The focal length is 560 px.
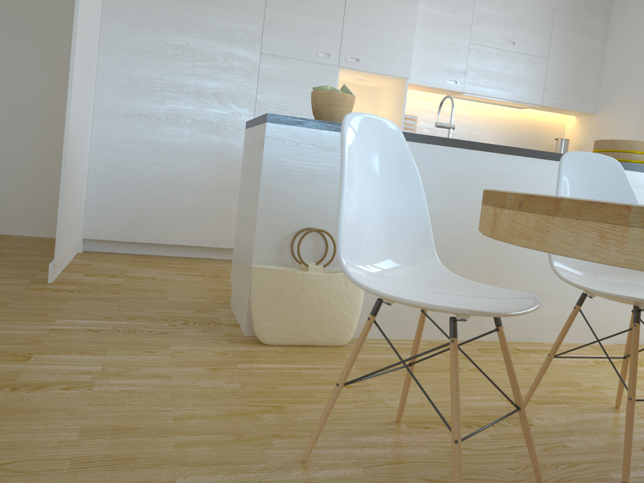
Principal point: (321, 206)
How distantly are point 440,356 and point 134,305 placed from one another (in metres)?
1.44

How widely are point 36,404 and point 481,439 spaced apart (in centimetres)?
127

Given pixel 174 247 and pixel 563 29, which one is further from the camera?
pixel 563 29

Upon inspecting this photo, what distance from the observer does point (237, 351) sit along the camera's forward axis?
2165mm

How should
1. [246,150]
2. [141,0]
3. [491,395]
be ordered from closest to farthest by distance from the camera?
[491,395] → [246,150] → [141,0]

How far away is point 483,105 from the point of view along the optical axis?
17.3 ft

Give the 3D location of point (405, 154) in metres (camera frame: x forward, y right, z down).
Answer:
(1.62, 0.24, -0.15)

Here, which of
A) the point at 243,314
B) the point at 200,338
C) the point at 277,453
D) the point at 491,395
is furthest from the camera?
the point at 243,314

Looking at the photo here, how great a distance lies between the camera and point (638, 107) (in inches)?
186

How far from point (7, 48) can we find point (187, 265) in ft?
7.07

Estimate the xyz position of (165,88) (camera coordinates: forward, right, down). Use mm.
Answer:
(3909, -1102, -829)

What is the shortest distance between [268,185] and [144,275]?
1.39 metres

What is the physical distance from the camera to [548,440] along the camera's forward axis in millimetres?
1674

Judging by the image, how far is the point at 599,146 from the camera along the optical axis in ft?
10.4

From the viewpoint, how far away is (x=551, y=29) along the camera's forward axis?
4.97m

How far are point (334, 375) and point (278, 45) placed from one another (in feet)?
9.12

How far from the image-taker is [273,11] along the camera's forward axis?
4071mm

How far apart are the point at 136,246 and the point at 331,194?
2.15 metres

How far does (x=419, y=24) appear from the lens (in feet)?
15.1

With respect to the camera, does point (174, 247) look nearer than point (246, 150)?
No

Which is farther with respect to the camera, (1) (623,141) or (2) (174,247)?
(2) (174,247)

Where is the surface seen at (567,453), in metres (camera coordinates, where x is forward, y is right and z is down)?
(1.61, 0.71, 0.71)

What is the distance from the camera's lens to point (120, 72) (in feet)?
12.5
